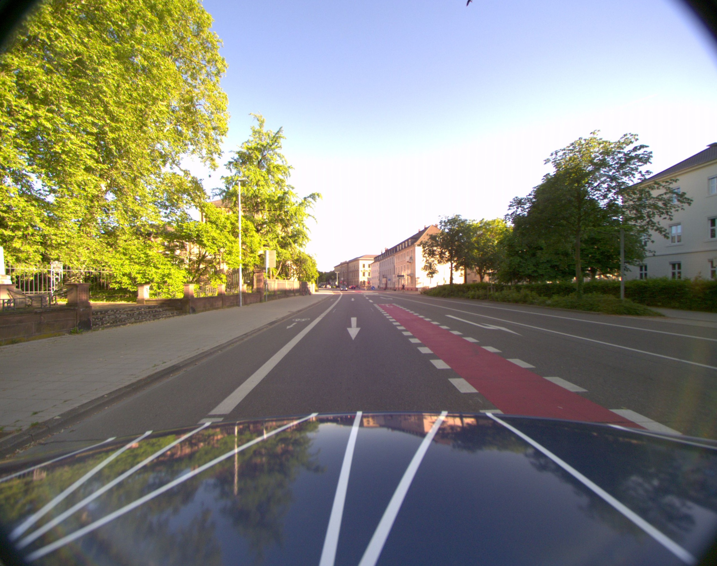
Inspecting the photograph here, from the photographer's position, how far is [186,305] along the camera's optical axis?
1221 centimetres

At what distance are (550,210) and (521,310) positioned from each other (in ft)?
19.8

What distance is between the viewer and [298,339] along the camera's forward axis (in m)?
7.80

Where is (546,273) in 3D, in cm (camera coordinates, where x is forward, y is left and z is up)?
(2634, -1952, 128)

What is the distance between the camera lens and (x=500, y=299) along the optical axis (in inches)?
832

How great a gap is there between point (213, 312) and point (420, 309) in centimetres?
1221

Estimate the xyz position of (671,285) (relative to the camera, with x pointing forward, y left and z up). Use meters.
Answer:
(14.70, -18.22, -0.01)

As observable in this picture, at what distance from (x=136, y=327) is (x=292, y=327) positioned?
5.55 metres

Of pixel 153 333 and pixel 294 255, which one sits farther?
pixel 294 255

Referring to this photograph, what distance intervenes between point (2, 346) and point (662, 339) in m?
17.1

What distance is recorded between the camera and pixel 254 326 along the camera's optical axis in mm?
10036

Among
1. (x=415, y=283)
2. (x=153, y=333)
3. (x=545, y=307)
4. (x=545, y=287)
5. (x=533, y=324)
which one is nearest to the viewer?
(x=153, y=333)

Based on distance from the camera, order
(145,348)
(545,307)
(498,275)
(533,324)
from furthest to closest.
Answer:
1. (498,275)
2. (545,307)
3. (533,324)
4. (145,348)

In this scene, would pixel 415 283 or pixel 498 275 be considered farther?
pixel 415 283

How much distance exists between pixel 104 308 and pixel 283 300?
14.5 metres

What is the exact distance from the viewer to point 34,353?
19.2 ft

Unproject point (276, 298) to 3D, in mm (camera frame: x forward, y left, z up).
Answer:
(25097, 8305, -1288)

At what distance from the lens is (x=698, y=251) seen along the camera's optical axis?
2521 centimetres

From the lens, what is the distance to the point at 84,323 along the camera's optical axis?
7559 mm

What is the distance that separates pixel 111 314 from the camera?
31.2 feet

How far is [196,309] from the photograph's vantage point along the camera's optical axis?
12675 millimetres

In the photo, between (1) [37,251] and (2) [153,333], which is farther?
(1) [37,251]

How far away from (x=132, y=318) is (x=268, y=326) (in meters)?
5.40
